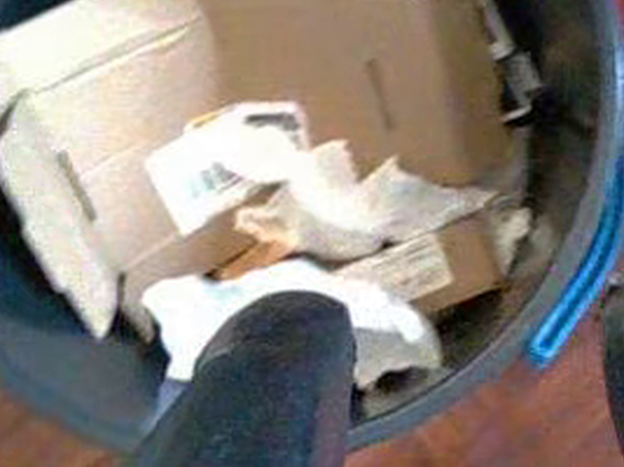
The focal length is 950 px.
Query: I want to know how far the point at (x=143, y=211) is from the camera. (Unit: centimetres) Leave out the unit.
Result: 49.4
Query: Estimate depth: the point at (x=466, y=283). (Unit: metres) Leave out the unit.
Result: 0.468
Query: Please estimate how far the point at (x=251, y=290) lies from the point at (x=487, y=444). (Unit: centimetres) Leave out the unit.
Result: 24.2
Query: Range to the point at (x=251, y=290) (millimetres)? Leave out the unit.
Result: 458
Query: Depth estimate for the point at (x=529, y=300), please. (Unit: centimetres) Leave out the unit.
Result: 35.2
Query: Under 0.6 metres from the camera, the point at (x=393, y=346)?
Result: Yes.
